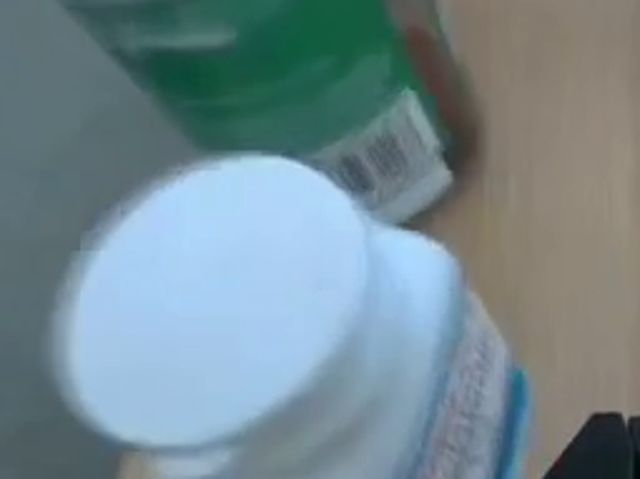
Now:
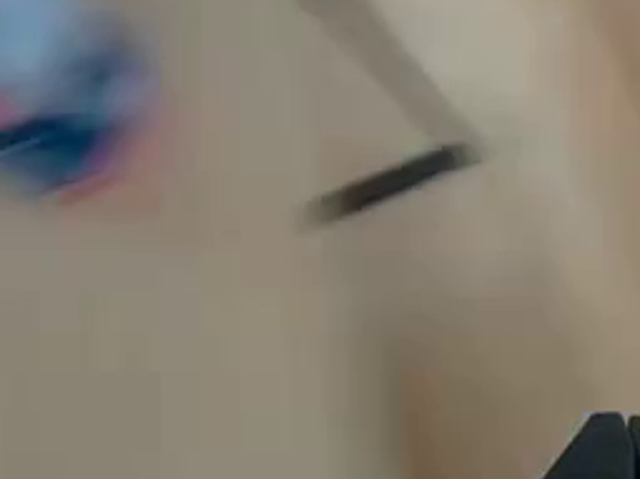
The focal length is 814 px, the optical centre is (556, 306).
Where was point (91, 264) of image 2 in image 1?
out of view
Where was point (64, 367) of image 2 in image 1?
out of view
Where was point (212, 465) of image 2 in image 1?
out of view
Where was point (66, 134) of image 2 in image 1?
out of view
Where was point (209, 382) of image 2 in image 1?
out of view
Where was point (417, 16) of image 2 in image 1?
out of view
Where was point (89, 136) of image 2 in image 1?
out of view
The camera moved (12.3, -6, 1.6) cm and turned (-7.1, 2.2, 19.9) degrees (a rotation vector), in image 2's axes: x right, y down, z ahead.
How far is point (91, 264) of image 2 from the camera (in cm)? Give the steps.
Match in image 1: out of view, so can't triangulate
Depth by eye ≈ 16.2 cm
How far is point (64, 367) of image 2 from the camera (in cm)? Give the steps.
Match in image 1: out of view, so can't triangulate
Depth by eye ≈ 15.8 cm
